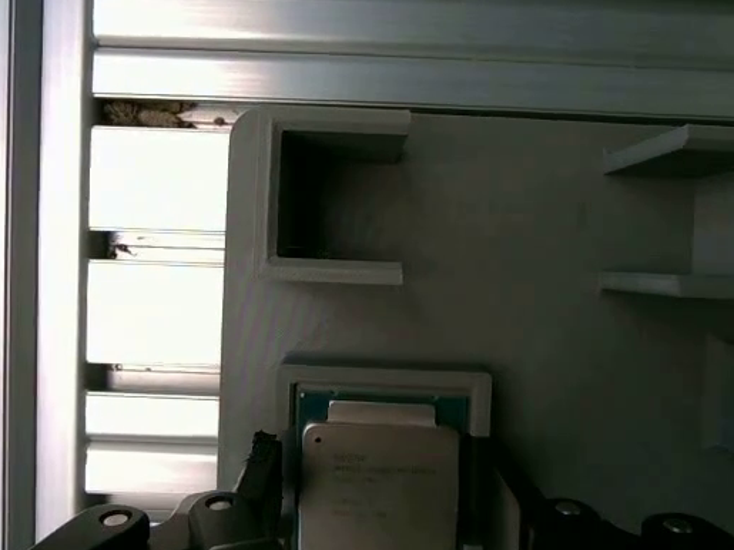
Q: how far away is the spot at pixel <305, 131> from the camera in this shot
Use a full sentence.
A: In this image, the depth of the spot at pixel <305, 131> is roughly 12.4 cm.
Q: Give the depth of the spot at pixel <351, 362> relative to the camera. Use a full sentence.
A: From where the picture was taken, the spot at pixel <351, 362> is about 16.2 cm away.
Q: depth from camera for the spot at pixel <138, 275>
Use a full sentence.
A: The range from the camera to the spot at pixel <138, 275> is 16.7 cm.
